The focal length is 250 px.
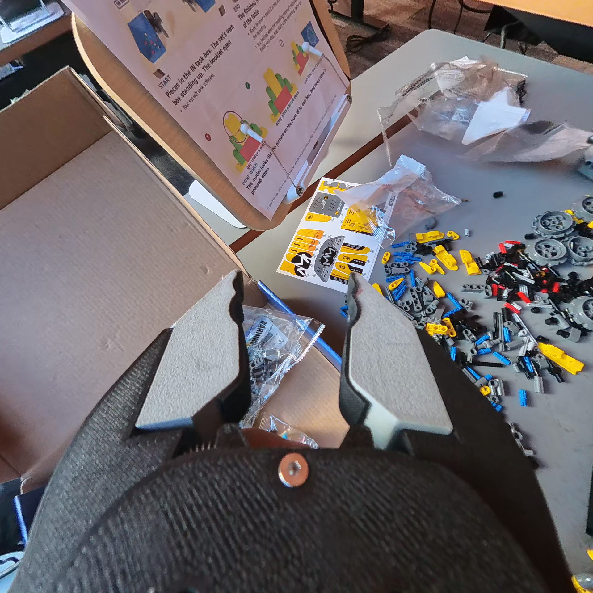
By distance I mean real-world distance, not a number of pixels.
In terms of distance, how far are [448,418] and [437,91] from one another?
549 millimetres

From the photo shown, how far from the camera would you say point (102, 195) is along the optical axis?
0.897 feet

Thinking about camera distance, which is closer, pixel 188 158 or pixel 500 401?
pixel 188 158

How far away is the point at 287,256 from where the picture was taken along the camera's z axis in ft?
1.225

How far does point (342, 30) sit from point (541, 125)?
227.2 cm

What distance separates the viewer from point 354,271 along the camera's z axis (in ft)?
1.140

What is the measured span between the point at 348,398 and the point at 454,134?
0.493 m

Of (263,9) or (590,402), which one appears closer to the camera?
(590,402)

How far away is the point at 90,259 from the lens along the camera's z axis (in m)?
0.272

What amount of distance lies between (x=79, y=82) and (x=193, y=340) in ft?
1.017

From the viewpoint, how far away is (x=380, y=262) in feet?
1.132

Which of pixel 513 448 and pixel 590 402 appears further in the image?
pixel 590 402

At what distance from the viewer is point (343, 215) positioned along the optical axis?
1.267ft

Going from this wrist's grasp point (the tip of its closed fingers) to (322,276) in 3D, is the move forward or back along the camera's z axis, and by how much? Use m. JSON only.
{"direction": "forward", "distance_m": 0.199}

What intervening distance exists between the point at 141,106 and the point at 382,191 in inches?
12.29

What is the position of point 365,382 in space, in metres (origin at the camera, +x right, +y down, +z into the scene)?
(0.020, 0.025, 0.072)

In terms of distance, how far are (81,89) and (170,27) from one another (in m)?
0.104

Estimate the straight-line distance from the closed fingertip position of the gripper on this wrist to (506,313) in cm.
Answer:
28.1

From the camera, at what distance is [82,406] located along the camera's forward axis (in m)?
0.266

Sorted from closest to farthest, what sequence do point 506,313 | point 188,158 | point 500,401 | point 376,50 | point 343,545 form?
point 343,545 < point 188,158 < point 500,401 < point 506,313 < point 376,50

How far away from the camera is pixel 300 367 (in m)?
0.303

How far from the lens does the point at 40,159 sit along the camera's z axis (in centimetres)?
25.2

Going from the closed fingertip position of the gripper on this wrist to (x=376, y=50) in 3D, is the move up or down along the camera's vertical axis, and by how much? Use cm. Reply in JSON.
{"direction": "up", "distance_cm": 166.0}

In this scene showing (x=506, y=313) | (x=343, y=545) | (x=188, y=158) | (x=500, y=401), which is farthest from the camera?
(x=506, y=313)

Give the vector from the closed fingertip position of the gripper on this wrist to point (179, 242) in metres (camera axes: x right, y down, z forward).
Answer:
(-0.135, -0.047, 0.135)

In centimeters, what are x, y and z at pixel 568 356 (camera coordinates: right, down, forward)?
(28.8, 6.3, 26.3)

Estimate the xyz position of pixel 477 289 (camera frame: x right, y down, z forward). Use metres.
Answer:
(0.220, -0.009, 0.303)
